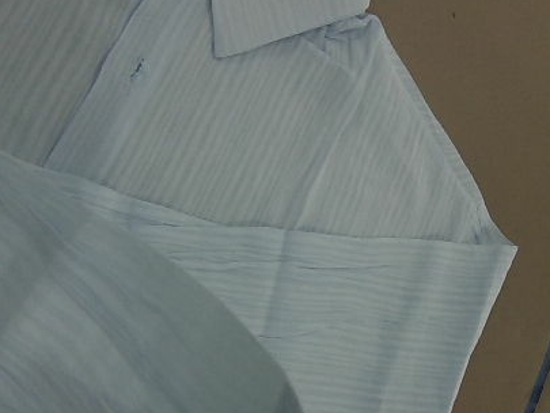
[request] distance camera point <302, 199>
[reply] 14.3 in
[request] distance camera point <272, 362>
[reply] 7.9 in
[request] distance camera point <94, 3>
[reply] 12.1 in
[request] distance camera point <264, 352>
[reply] 8.0 in
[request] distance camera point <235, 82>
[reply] 13.5 in
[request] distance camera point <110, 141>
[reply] 12.2 in
